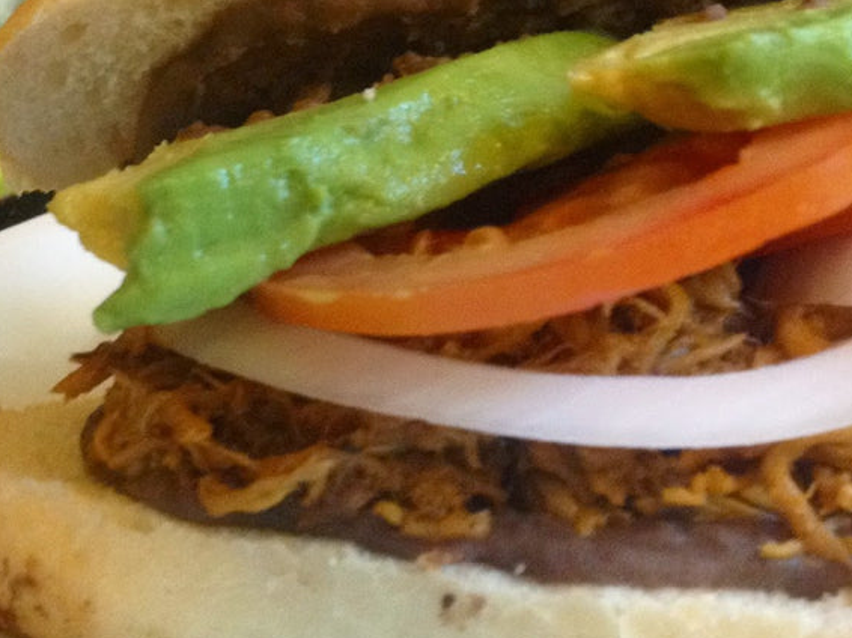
Q: What is the depth value of the avocado slice @ (328, 175), in centimeters?
A: I'd estimate 19.5 centimetres.
Q: What's the range from the camera to the onion slice @ (620, 402), in centimeters?
A: The camera is 19.8 centimetres from the onion slice @ (620, 402).
Q: the depth at the tomato slice @ (604, 233), in centimeters?
A: Somewhere near 19.4 centimetres.
Q: Estimate depth: the spot at (86, 500). Measure in centimeters.
A: The spot at (86, 500) sits about 21.2 centimetres away.
